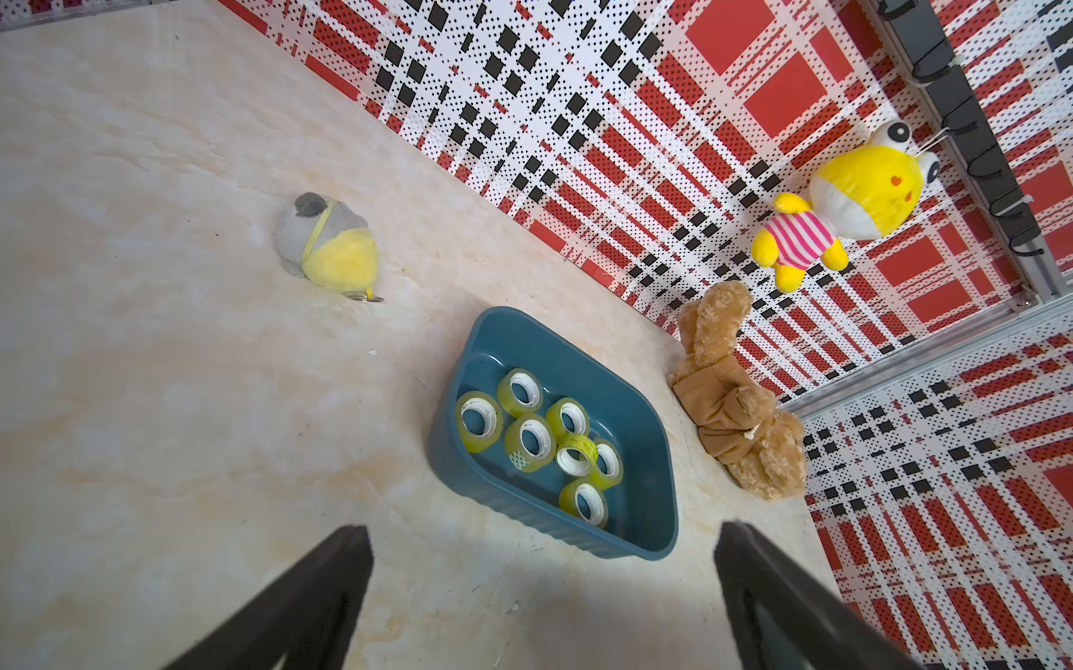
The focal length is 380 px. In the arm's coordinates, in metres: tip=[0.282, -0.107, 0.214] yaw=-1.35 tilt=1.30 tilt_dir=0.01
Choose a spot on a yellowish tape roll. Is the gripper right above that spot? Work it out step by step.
Yellowish tape roll: at (527, 459)
Where the gripper would land: (322, 638)
Gap right in the image ≈ 0.125 m
Gap up in the image ≈ 0.130 m
Image right, in the arm's axes = (cos(yaw), sin(yaw)) = (cos(-1.35), sin(-1.35)) = (0.219, -0.976)
Image up, in the arm's axes = (-sin(yaw), cos(yaw)) = (0.976, 0.219)
Move = gap right × image right + gap up × image up = 0.125 × (0.219, -0.976) + 0.130 × (0.976, 0.219) = (0.154, -0.094) m
New position = tip + move = (0.282, -0.107) + (0.154, -0.094) = (0.436, -0.201) m
Length of the move = √(0.154² + (-0.094)²) = 0.180 m
Lined up (within 0.02 m)? 0.180 ≥ 0.02, so no
